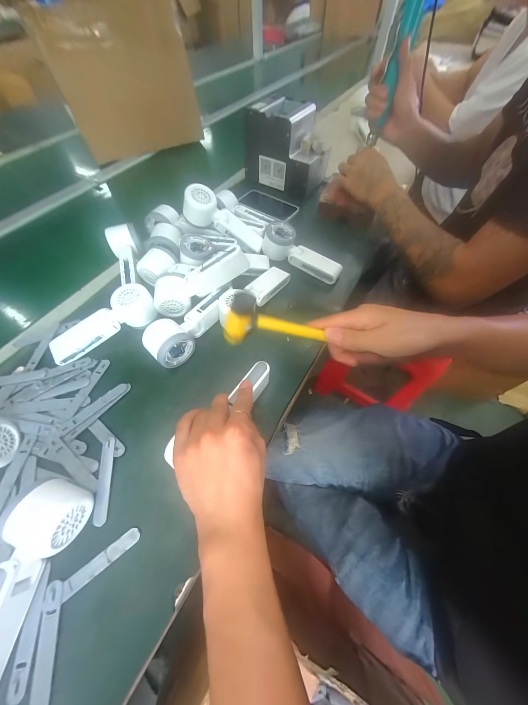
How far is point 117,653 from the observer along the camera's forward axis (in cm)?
21.4

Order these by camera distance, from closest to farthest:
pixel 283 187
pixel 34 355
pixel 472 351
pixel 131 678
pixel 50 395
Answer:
pixel 131 678 → pixel 472 351 → pixel 50 395 → pixel 34 355 → pixel 283 187

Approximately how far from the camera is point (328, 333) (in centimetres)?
27.7

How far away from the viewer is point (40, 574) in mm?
237

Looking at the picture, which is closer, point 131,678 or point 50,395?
point 131,678

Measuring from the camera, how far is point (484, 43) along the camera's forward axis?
1.248 meters

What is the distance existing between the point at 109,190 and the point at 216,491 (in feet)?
2.889

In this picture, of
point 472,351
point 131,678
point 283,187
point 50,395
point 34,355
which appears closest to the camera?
point 131,678

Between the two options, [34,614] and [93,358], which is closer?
[34,614]

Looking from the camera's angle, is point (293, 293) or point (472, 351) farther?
point (293, 293)

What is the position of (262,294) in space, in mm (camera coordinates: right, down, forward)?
(-2, -98, 402)

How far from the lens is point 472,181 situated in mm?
634

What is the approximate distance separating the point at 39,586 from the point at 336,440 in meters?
0.396

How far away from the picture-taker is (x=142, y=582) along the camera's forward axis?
0.790ft

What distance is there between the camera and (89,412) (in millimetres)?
320

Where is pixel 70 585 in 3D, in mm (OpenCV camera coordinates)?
(-195, 234, 238)

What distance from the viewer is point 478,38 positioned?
1.233 meters

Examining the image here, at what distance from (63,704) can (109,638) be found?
5.0 centimetres

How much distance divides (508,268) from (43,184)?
127.6 centimetres

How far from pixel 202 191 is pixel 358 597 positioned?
681 mm

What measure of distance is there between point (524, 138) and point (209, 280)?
0.514 m

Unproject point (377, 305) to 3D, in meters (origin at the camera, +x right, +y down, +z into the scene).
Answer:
(0.135, -0.056, 0.282)

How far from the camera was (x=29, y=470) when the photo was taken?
28.8cm
